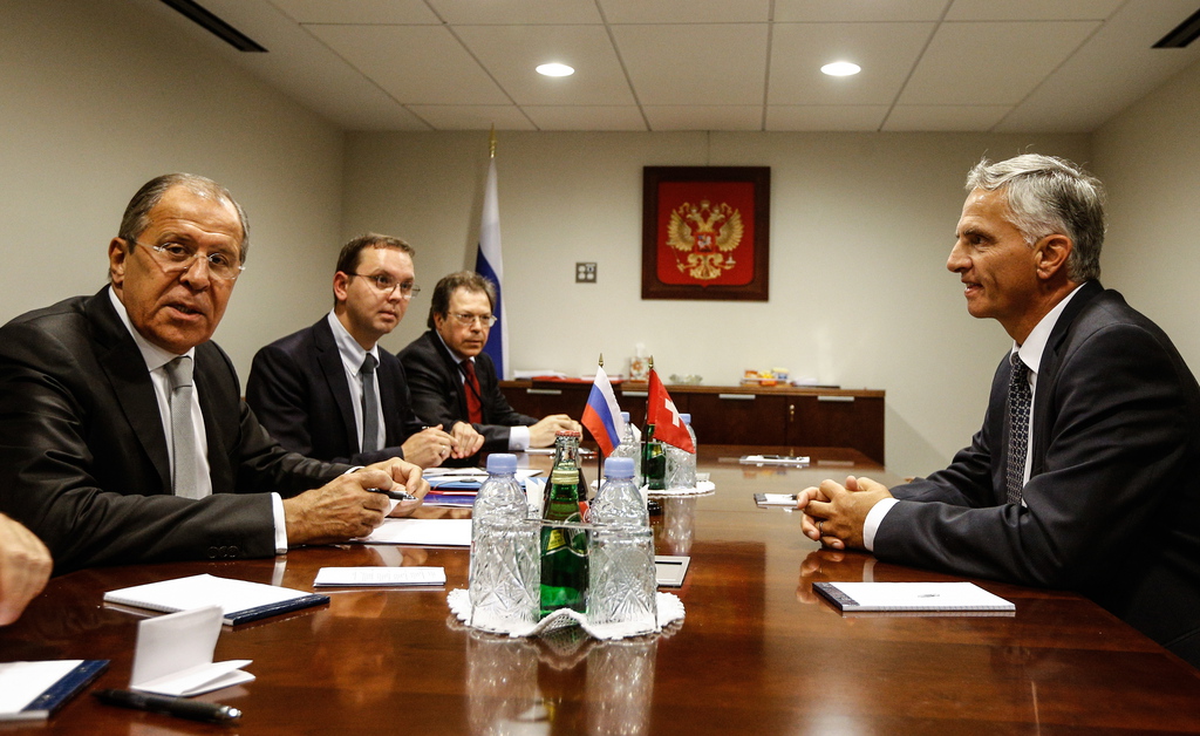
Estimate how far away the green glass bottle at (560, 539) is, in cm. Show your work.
Edges: (564, 435), (563, 608)
Actual size ≈ 22.7 cm
Size in the image = sqrt((564 - 563)^2 + (608 - 435)^2) = 173 px
Focal length ≈ 920 px
Depth = focal length * actual size / size in the image = 920 * 22.7 / 173 = 120.7 cm
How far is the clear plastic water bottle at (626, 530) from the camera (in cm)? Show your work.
Edges: (621, 458), (621, 622)
Actual size ≈ 21.5 cm
Size in the image = 622 - 458 = 164 px
Depth = focal length * actual size / size in the image = 920 * 21.5 / 164 = 120.6 cm
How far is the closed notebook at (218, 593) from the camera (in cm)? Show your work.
Edges: (104, 594), (328, 601)
Actual size ≈ 31.4 cm
Size in the image = sqrt((328 - 104)^2 + (601 - 594)^2) = 224 px
Depth = focal length * actual size / size in the image = 920 * 31.4 / 224 = 129.0 cm
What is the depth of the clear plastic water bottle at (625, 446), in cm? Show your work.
Edges: (622, 411), (639, 487)
Actual size ≈ 22.1 cm
Size in the image = sqrt((639 - 622)^2 + (487 - 411)^2) = 78 px
Depth = focal length * actual size / size in the image = 920 * 22.1 / 78 = 260.7 cm
